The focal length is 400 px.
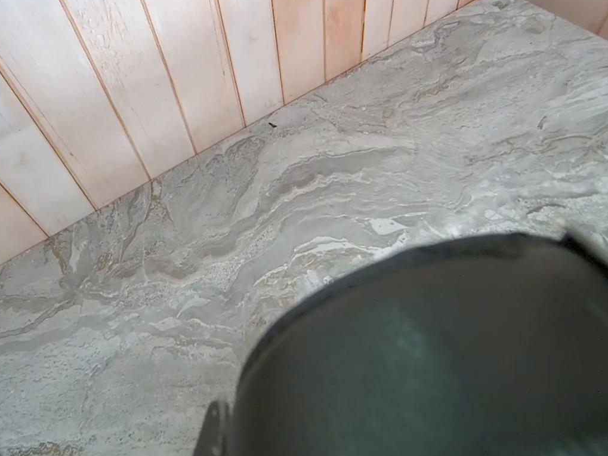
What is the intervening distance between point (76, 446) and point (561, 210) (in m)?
0.52

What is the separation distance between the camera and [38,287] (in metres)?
0.41

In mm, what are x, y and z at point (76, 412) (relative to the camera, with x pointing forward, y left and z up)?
(360, 213, -160)

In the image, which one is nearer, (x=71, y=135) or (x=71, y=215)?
(x=71, y=135)

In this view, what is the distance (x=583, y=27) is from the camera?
61.6 cm

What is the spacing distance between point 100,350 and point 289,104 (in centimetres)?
36.2

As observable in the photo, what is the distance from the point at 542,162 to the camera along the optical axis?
0.48 metres

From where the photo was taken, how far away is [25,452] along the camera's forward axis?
0.34m

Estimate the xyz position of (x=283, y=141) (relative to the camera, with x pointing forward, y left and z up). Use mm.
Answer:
(508, 30, 105)

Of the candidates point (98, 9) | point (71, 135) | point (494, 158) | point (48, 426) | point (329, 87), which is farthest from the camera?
point (329, 87)

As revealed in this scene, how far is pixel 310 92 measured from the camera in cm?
54.9

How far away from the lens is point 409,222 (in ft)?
1.48

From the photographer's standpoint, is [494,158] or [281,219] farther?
[494,158]

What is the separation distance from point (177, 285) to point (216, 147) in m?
0.18

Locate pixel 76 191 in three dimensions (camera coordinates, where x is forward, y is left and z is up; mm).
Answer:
(433, 269, 39)

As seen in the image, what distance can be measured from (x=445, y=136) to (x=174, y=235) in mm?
340

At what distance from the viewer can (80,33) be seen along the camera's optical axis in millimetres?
327

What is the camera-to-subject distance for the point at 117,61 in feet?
1.20

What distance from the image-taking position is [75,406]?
1.192 ft

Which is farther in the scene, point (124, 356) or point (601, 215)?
point (601, 215)

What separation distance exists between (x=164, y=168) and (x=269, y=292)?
0.21m

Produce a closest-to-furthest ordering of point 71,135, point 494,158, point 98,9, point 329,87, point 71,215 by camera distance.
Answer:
point 98,9
point 71,135
point 71,215
point 494,158
point 329,87

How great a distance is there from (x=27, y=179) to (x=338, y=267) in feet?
1.12
